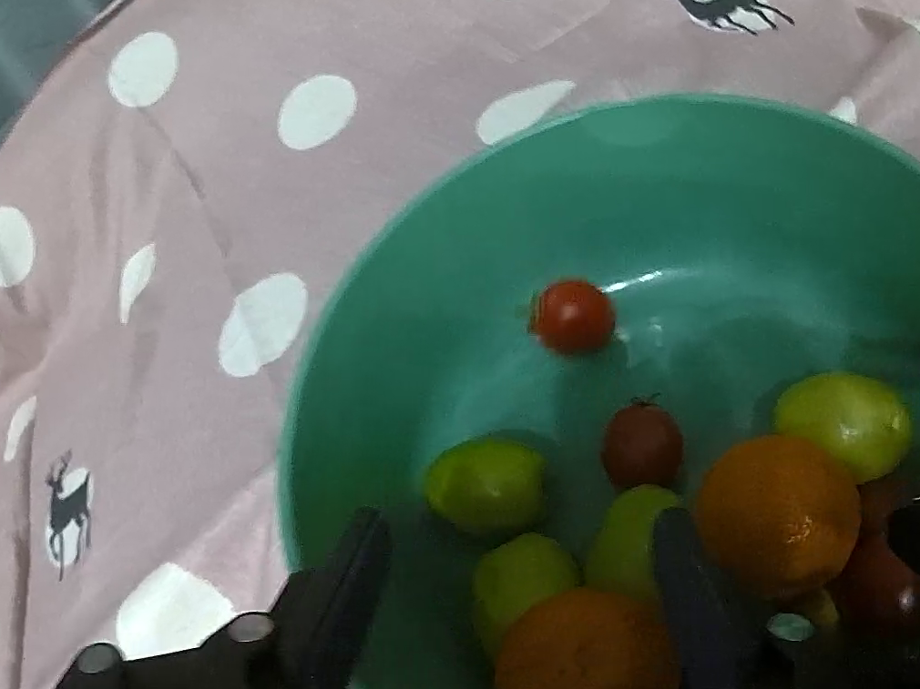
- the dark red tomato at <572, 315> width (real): 0.031 meters
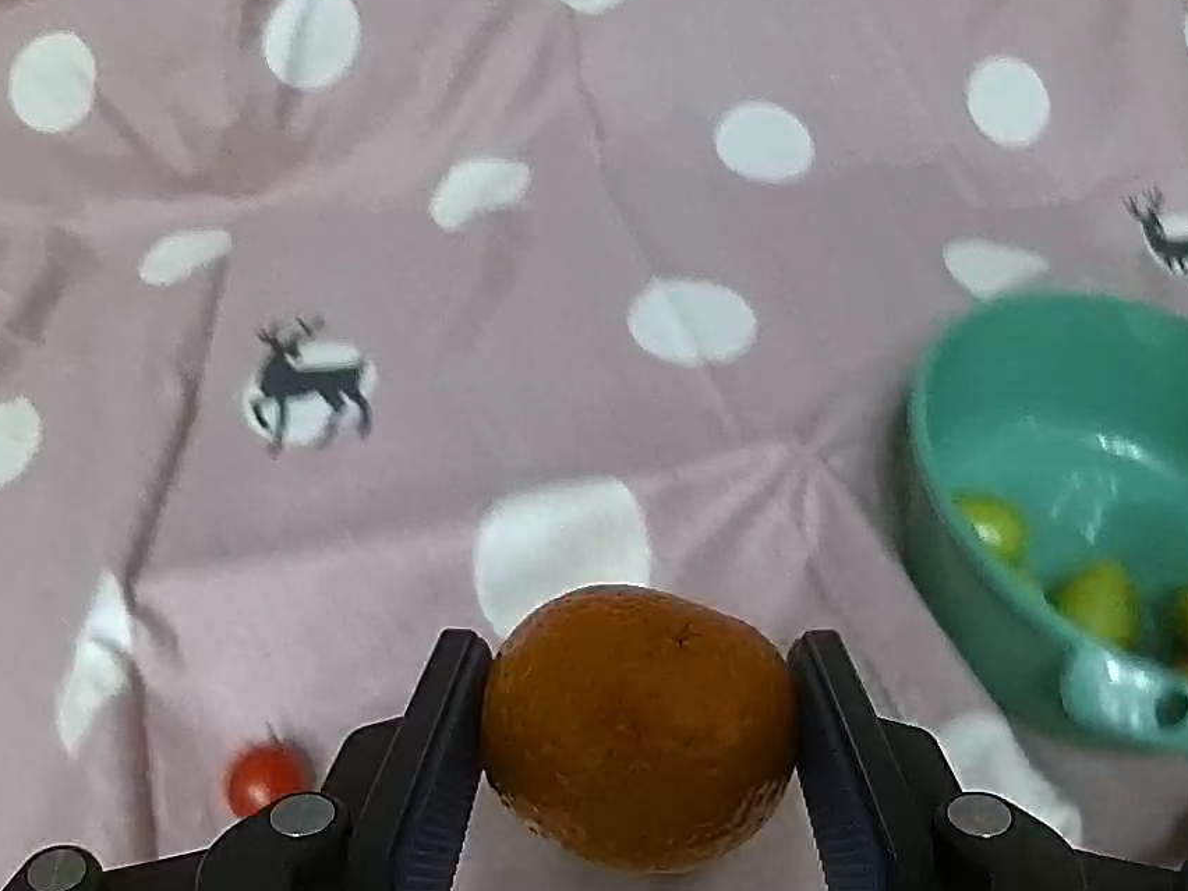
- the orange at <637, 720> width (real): 0.039 meters
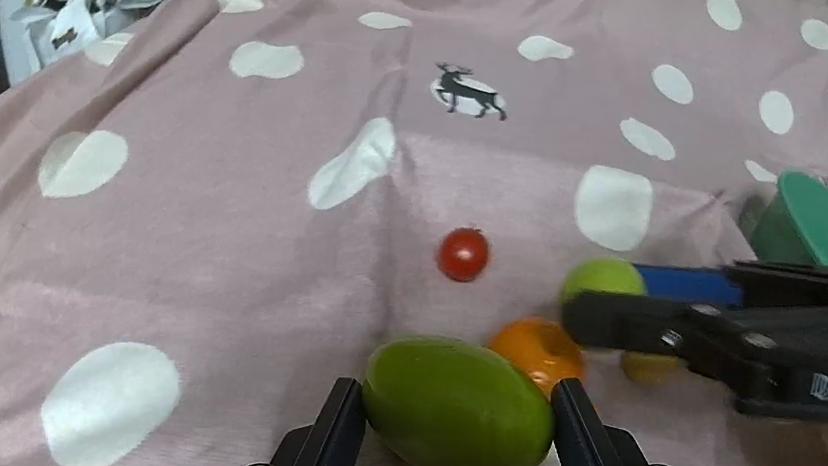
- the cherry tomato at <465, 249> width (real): 0.027 meters
